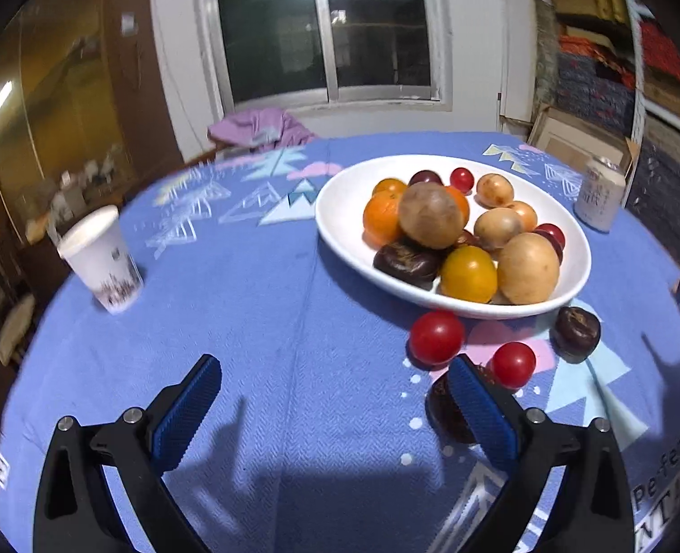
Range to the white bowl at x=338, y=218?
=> around 24.0 cm
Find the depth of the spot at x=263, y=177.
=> around 38.8 cm
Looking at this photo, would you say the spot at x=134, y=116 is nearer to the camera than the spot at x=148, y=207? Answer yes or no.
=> no
